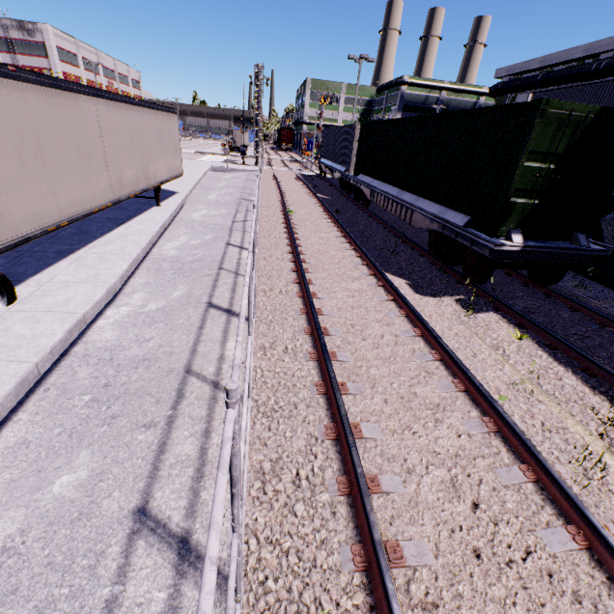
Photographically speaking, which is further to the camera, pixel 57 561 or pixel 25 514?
pixel 25 514

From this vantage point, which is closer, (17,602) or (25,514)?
(17,602)

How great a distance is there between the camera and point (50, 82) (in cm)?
629

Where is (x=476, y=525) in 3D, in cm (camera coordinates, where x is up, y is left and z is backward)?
(-206, -160, -291)

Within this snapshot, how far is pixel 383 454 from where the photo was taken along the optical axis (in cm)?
350

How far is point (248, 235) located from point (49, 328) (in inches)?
281

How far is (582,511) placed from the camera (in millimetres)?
2915

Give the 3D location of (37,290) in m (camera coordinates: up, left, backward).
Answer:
(0.33, 5.30, -6.06)

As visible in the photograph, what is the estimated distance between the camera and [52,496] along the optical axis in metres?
2.97

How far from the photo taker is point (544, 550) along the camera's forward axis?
277 centimetres

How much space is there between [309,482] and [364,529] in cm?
66

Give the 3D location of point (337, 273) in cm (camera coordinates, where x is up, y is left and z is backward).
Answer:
(89, -81, -822)

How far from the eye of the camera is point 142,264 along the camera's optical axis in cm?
881

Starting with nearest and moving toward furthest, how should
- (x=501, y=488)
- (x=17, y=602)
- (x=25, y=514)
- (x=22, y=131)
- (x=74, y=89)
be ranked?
(x=17, y=602)
(x=25, y=514)
(x=501, y=488)
(x=22, y=131)
(x=74, y=89)

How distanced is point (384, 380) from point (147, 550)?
11.0 feet

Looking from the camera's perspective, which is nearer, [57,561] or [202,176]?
[57,561]

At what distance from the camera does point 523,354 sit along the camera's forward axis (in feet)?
18.6

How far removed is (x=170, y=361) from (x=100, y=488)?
2042 millimetres

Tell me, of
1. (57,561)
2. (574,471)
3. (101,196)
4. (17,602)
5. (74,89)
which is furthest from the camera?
(101,196)

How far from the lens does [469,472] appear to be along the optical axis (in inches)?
134

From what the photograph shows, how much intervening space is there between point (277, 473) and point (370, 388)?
1798mm

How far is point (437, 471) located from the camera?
11.1ft

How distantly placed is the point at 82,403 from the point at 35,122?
5565 millimetres
